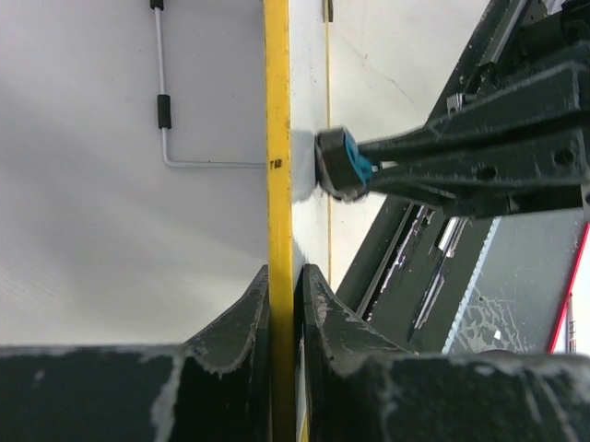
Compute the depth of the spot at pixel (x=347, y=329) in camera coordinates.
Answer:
approximately 0.09 metres
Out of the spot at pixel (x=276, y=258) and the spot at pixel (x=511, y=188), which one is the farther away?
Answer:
the spot at pixel (x=511, y=188)
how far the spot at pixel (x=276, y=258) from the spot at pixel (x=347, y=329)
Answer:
approximately 0.03 metres
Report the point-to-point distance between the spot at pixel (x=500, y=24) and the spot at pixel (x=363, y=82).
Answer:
approximately 0.30 metres
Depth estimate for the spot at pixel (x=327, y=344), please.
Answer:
approximately 0.08 metres
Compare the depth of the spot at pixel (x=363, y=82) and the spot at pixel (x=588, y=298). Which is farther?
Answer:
the spot at pixel (x=588, y=298)
